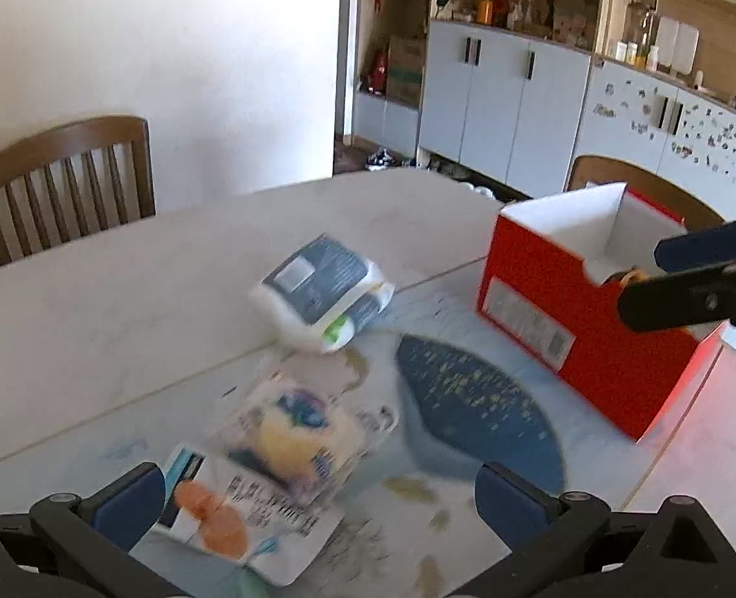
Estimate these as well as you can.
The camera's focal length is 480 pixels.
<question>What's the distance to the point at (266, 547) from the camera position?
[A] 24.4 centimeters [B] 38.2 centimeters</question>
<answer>[A] 24.4 centimeters</answer>
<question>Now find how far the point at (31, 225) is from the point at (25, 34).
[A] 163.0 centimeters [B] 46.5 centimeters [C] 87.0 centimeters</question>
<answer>[B] 46.5 centimeters</answer>
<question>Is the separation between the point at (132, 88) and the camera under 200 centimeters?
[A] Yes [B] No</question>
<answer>[A] Yes</answer>
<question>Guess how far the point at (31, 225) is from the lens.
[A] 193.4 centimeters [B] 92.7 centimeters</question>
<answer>[B] 92.7 centimeters</answer>
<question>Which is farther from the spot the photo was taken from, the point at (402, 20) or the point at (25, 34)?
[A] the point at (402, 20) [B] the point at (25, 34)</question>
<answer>[A] the point at (402, 20)</answer>
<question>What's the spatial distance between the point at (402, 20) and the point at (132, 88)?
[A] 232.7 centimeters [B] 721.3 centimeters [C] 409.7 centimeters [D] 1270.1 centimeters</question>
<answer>[A] 232.7 centimeters</answer>
